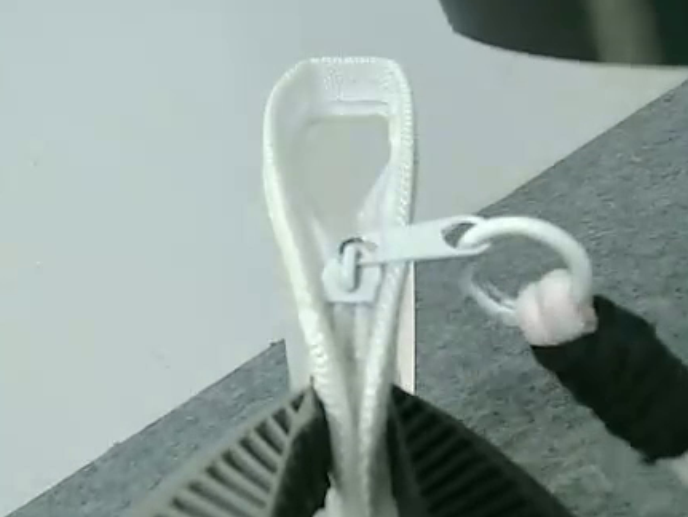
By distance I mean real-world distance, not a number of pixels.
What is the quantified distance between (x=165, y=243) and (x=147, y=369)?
0.103 meters

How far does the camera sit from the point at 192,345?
1.765 ft

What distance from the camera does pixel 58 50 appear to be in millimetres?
413

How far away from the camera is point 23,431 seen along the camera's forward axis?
530mm

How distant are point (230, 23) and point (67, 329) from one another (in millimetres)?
233

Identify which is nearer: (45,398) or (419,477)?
(419,477)

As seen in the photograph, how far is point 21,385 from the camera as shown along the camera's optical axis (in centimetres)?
51.4

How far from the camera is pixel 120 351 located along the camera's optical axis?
0.524 m

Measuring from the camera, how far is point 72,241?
47.5 centimetres

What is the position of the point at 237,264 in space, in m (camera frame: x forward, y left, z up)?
(0.518, 0.076, -0.004)

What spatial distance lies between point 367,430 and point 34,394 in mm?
463

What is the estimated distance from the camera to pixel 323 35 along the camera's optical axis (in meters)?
0.456

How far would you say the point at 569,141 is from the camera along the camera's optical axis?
0.516 meters

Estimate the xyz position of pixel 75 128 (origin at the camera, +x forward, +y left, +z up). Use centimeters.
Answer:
(43.8, 15.6, 7.6)

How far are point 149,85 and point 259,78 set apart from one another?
6.5cm

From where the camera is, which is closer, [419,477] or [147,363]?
[419,477]

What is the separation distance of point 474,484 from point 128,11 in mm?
388

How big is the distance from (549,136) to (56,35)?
321 millimetres

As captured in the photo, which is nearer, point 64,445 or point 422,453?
point 422,453

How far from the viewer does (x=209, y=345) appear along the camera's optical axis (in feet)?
1.776

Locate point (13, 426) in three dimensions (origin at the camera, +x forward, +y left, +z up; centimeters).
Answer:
(52.6, 23.2, -11.9)
